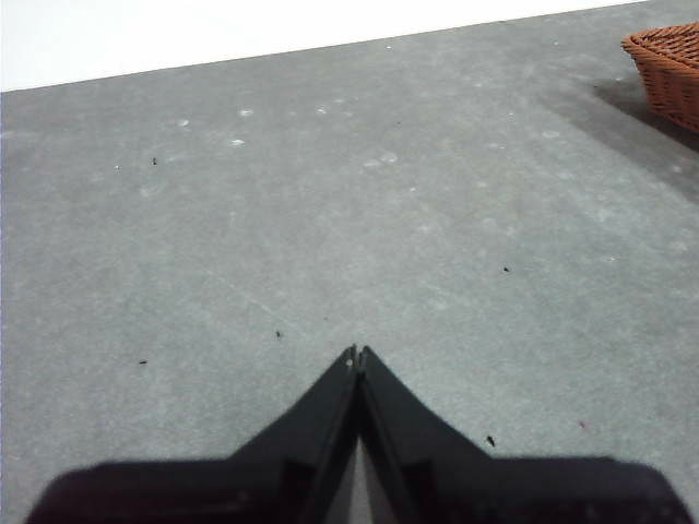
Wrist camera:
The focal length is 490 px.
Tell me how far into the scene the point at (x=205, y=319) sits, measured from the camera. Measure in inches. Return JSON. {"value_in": 11.5}
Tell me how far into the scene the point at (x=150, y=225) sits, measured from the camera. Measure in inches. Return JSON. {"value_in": 14.7}
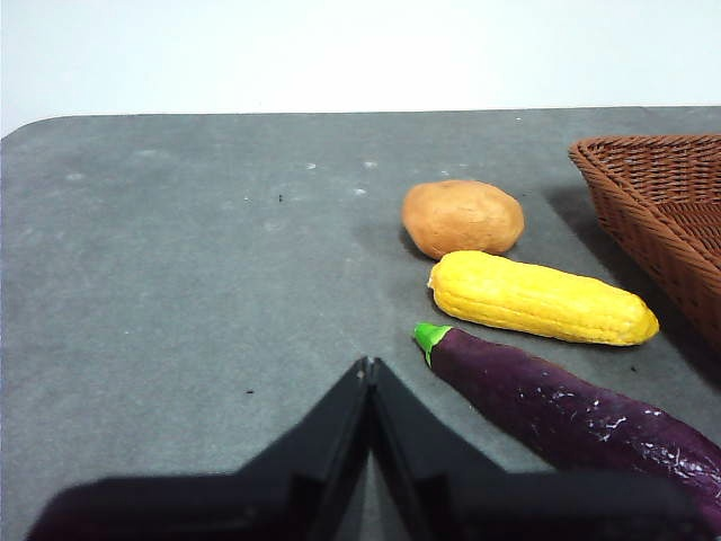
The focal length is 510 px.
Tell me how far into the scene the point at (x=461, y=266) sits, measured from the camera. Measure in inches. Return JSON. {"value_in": 12.5}
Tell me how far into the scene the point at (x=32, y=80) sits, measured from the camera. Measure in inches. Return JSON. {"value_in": 26.6}
